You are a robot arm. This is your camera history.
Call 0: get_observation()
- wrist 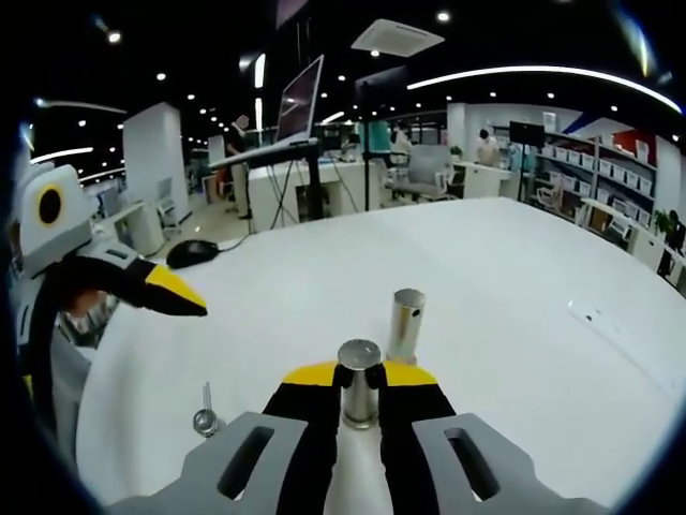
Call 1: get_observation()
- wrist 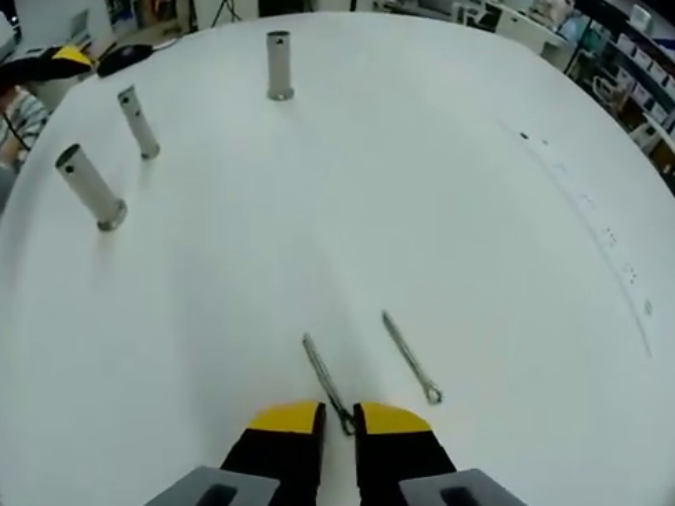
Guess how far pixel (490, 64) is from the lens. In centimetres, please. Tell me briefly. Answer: Somewhere near 38.4 cm.
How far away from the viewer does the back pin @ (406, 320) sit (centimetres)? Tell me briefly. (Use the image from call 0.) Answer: About 13.1 cm from the camera.
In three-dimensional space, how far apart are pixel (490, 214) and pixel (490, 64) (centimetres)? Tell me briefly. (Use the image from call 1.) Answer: ~40.2 cm
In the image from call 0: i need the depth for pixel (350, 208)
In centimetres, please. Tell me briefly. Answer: 202.4 cm from the camera.
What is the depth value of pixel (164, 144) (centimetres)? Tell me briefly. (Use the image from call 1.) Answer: 20.2 cm or so.
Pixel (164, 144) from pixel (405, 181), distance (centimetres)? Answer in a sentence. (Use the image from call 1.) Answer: It comes to 19.4 cm.
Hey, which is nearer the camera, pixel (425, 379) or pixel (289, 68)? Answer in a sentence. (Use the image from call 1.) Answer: The nearer one is pixel (425, 379).
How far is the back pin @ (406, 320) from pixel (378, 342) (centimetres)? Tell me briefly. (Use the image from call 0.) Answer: 6.2 cm or so.
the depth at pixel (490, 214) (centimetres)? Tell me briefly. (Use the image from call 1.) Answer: Looks like 18.4 cm.
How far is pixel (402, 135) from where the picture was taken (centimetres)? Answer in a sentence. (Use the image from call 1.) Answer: Its depth is about 22.0 cm.
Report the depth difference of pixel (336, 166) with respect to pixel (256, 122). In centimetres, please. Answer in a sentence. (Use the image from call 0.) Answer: My estimate is -244.4 cm.
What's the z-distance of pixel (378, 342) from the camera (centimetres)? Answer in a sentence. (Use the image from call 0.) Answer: Pixel (378, 342) sits about 18.2 cm away.
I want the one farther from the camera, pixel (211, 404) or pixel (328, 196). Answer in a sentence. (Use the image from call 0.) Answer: Pixel (328, 196) is the more distant one.
